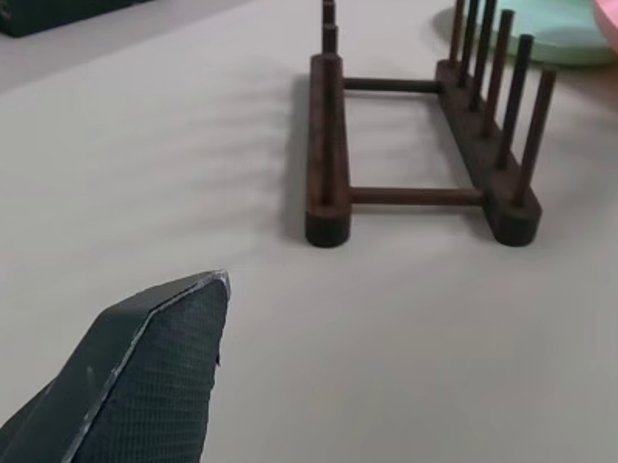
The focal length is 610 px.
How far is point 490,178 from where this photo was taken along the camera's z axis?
33.4 centimetres

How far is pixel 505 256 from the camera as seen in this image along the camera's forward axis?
0.299m

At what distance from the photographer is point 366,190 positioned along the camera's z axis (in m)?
0.334

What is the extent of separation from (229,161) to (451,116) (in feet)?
0.509

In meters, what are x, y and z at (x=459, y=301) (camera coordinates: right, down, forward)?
(0.068, 0.032, 0.272)

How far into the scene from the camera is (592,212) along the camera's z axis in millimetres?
330

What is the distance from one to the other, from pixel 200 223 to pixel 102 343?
0.843 feet

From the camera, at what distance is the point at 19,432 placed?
0.064 metres

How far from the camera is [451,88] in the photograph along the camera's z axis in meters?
0.437

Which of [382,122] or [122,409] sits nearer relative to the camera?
[122,409]

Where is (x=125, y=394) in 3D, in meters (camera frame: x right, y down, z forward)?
(-0.020, 0.018, 0.069)

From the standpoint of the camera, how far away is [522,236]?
11.93 inches

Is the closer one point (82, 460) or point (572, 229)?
point (82, 460)

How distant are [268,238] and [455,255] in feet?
0.310

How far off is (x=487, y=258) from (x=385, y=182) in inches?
3.29

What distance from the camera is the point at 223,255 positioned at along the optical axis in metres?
0.305

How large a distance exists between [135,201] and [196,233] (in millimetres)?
47

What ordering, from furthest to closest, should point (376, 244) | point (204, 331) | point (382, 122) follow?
point (382, 122) > point (376, 244) > point (204, 331)

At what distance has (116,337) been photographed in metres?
0.074

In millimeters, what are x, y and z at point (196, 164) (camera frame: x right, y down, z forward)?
(-66, -40, 377)

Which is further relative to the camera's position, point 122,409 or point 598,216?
point 598,216

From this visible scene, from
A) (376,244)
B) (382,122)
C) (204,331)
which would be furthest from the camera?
(382,122)

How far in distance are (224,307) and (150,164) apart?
0.940ft
